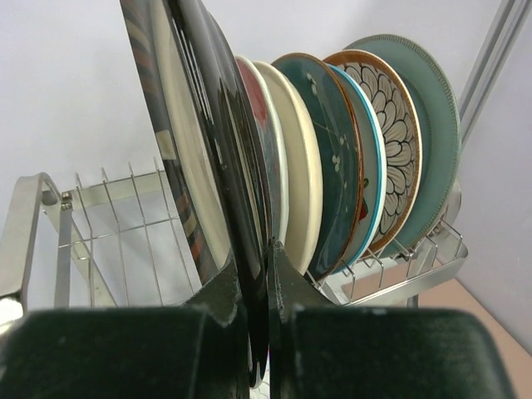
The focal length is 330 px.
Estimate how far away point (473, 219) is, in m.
0.628
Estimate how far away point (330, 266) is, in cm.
25.6
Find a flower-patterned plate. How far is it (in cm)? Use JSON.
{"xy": [309, 74], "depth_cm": 26.8}
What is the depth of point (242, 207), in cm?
8.3
